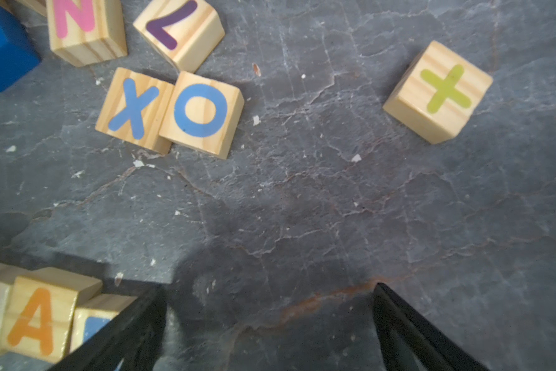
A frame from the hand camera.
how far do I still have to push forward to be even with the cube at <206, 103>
0.037 m
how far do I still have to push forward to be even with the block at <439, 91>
0.035 m
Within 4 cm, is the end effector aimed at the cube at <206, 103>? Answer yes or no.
no
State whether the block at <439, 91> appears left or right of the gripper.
right
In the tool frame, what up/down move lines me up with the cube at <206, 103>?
up 0.075 m
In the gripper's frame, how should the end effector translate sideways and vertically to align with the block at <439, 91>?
right 0.073 m, then up 0.080 m
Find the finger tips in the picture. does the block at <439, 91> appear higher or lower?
higher
